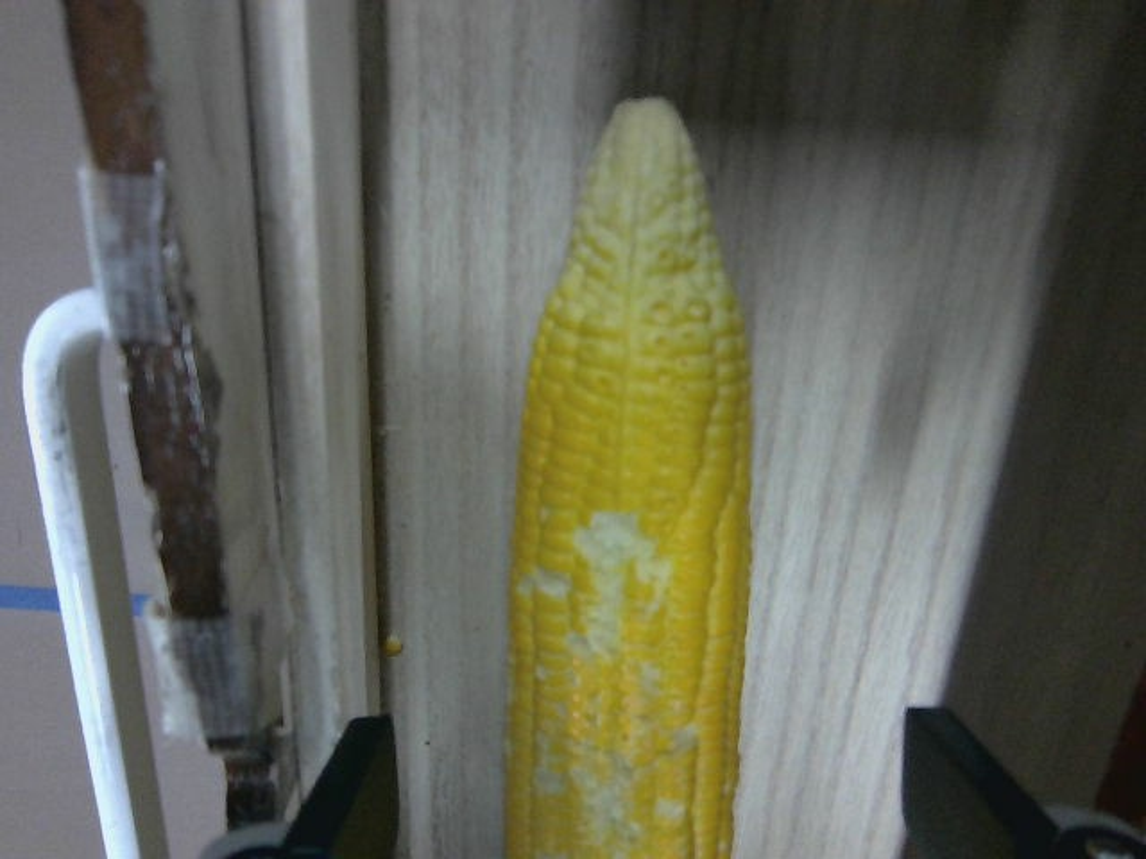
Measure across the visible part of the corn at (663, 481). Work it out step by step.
Real span ~ 4.4 cm
Edges: (518, 478), (749, 483)
Span in pixels = sqrt((749 - 518)**2 + (483 - 478)**2) = 231 px
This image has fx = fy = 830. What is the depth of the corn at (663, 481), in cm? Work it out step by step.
Distance from the camera = focal length * real span / span in pixels = 830 * 4.4 / 231 = 15.8 cm
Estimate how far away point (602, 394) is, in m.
0.149
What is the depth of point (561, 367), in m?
0.152
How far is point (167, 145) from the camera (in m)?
0.133
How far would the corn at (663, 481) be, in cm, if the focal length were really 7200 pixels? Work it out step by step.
Distance from the camera = focal length * real span / span in pixels = 7200 * 4.4 / 231 = 137.1 cm
